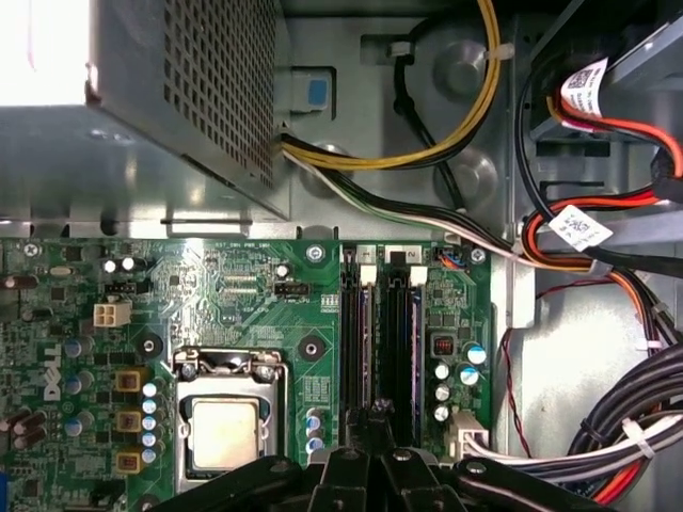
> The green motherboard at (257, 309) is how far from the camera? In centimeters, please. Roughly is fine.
approx. 19 cm
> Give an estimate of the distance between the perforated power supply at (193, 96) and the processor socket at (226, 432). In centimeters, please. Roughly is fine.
approx. 15 cm
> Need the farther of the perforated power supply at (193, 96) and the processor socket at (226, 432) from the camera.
the processor socket
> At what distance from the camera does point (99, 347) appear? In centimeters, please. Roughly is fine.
approx. 19 cm
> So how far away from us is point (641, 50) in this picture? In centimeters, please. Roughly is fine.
approx. 12 cm
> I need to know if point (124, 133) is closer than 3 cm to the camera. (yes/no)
no
